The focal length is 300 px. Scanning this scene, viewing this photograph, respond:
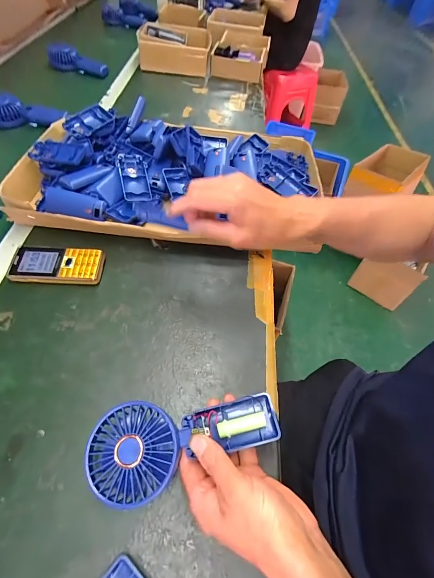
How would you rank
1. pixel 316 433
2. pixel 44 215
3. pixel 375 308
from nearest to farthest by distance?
pixel 316 433 → pixel 44 215 → pixel 375 308

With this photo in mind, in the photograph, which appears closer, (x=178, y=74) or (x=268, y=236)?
(x=268, y=236)

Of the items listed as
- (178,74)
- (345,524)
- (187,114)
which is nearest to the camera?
(345,524)

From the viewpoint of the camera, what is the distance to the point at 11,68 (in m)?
0.87

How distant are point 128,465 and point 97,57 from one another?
5.630 ft

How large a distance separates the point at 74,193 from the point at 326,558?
1.765ft

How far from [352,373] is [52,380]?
1.382 feet

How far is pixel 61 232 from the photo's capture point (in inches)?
19.48

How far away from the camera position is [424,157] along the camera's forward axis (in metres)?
1.42

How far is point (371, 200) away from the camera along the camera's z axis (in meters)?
0.39

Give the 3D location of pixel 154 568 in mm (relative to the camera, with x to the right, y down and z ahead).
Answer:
(-56, 251, 267)

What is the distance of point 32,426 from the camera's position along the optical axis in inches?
12.87

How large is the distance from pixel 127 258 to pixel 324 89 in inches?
89.27

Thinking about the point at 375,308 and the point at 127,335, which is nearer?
the point at 127,335

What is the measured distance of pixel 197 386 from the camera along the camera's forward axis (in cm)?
36.0

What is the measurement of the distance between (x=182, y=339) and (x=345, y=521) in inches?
10.48

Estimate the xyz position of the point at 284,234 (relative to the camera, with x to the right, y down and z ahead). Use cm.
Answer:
(7.8, -6.3, 34.6)

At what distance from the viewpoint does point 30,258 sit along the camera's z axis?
0.43m

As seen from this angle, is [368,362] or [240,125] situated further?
[368,362]

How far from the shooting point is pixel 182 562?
269 millimetres

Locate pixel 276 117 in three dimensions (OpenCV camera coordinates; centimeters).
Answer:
(41.0, -119.2, 205.9)

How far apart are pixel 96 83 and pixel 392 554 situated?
1230 mm

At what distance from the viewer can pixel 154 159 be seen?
55.0 cm
